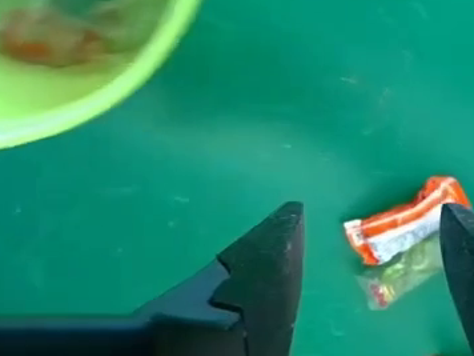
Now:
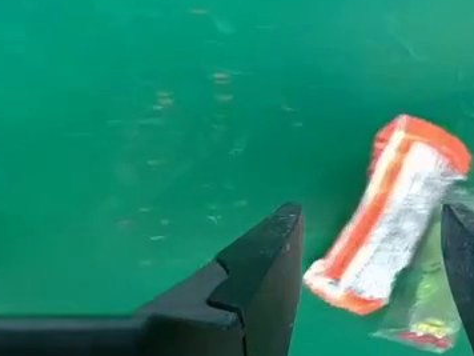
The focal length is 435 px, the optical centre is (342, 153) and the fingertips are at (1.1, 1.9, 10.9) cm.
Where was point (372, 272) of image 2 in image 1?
[391, 243]
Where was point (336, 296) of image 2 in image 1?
[357, 243]
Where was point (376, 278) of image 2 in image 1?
[390, 247]
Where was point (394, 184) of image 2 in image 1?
[433, 208]
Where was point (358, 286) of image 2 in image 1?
[380, 246]
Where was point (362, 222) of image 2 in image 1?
[404, 217]
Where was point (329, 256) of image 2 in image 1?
[370, 221]
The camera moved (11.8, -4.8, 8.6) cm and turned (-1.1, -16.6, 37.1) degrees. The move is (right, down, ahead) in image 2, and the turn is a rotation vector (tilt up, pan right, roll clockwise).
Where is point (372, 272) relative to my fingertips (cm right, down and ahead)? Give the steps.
Match in image 1: (391, 243)
Lens distortion: small
With the camera's turn undone = (391, 243) rotated by (1.1, 16.6, -37.1) degrees = (565, 149)
Shift in x = 565 - 372 = 193 px
Pixels from centre = 565 - 342 = 223 px
Depth = (focal length * move right - pixels from centre * move ahead) / shift = (435 * 11.8 - 223 * 8.6) / 193 = (5133 - 1917.8) / 193 = 3215.2 / 193 = 16.7 cm
Right of the camera = (x - centre x) * depth / focal length = (372 - 342) * 16.7 / 435 = 1.2 cm
Down from the camera = (y - centre y) * depth / focal length = (272 - 153) * 16.7 / 435 = 4.6 cm
Offset = (right, down, depth) - fingertips = (1.2, 4.6, 16.7) - (1.1, 1.9, 10.9) = (0.1, 2.7, 5.8) cm
Between the fingers? no
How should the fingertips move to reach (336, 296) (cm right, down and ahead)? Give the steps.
Match in image 1: (357, 243)
Lens distortion: small
With the camera's turn undone = (357, 243) rotated by (1.1, 16.6, -37.1) degrees = (533, 170)
Shift in x = 533 - 336 = 197 px
Pixels from centre = 533 - 342 = 191 px
Depth = (focal length * move right - pixels from centre * move ahead) / shift = (435 * 11.8 - 191 * 8.6) / 197 = (5133 - 1642.6) / 197 = 3490.4 / 197 = 17.7 cm
Right of the camera = (x - centre x) * depth / focal length = (336 - 342) * 17.7 / 435 = -0.2 cm
Down from the camera = (y - centre y) * depth / focal length = (296 - 153) * 17.7 / 435 = 5.8 cm
Offset = (right, down, depth) - fingertips = (-0.2, 5.8, 17.7) - (1.1, 1.9, 10.9) = (-1.3, 3.9, 6.8) cm
Between the fingers? no
